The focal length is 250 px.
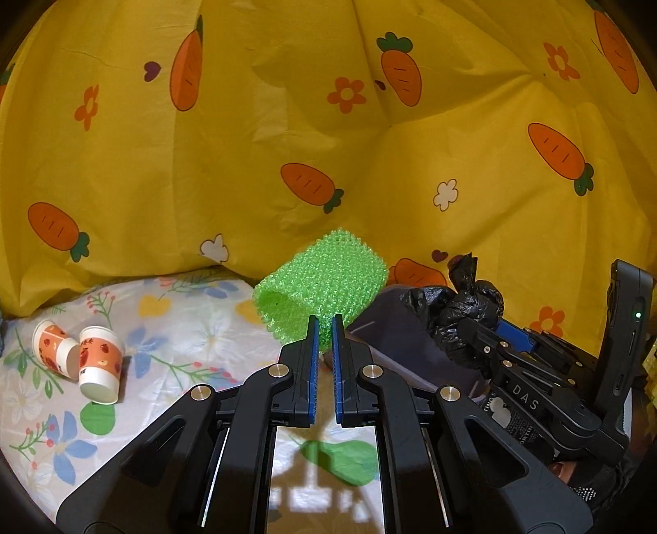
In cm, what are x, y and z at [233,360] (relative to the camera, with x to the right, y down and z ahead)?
(-12.4, 13.3, 30.4)

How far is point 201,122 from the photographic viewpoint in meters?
0.308

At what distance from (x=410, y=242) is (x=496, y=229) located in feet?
0.655

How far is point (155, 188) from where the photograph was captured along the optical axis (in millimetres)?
296

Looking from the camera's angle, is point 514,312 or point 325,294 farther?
point 514,312

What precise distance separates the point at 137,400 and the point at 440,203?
0.616 meters

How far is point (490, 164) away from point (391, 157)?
242 mm

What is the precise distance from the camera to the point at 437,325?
19.5cm

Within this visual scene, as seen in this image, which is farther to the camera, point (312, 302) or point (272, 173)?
point (272, 173)

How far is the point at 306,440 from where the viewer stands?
217 millimetres

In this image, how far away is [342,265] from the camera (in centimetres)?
15.8

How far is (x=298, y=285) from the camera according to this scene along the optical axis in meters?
0.126

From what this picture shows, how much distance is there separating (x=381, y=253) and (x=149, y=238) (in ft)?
1.681

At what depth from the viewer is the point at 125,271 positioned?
1.187 ft

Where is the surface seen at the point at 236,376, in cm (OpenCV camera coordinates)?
(-11.3, 14.6, 28.1)

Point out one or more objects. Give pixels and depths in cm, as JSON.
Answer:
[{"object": "floral white sheet", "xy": [177, 324], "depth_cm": 32.8}, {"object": "bin", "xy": [393, 328], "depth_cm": 47.4}, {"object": "short tube", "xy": [324, 287], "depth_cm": 13.4}, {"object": "bag", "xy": [464, 308], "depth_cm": 18.3}]

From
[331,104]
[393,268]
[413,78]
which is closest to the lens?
[413,78]

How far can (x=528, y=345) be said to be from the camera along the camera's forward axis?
14.5 centimetres
